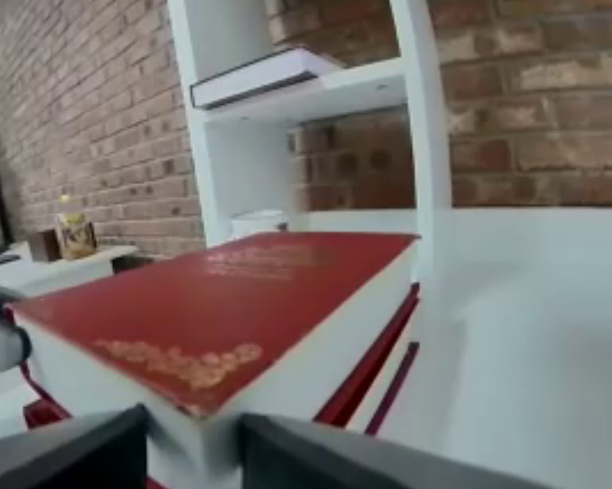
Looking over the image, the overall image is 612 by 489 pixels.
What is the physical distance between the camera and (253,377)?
0.356 feet

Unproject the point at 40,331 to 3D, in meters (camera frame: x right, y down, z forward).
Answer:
(-0.123, 0.043, 0.129)

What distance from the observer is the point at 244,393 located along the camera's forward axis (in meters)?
0.104

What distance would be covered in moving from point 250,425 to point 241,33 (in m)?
0.567

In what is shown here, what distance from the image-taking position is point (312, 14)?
0.617 metres

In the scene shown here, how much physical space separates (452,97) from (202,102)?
415 mm

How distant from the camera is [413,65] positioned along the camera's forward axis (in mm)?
305

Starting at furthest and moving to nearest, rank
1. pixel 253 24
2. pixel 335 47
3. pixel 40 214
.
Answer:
pixel 40 214, pixel 335 47, pixel 253 24

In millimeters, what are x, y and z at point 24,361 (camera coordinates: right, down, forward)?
(-146, 65, 139)

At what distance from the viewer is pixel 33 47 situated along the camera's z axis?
109.3 centimetres

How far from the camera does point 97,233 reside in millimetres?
1180

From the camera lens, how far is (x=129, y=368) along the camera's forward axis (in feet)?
0.345

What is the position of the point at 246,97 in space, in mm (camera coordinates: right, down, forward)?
(-63, -170, 380)

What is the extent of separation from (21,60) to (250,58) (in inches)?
58.78

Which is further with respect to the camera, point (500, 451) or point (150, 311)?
point (500, 451)

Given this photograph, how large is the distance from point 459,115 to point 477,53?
10.4cm

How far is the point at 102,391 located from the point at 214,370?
0.157 ft

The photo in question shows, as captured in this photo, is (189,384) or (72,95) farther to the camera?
(72,95)

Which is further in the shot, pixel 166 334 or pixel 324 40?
pixel 324 40

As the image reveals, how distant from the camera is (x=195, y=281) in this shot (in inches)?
7.35

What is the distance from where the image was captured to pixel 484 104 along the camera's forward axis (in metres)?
0.546

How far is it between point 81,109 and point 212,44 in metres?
0.928

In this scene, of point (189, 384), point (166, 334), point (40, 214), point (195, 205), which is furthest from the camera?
point (40, 214)
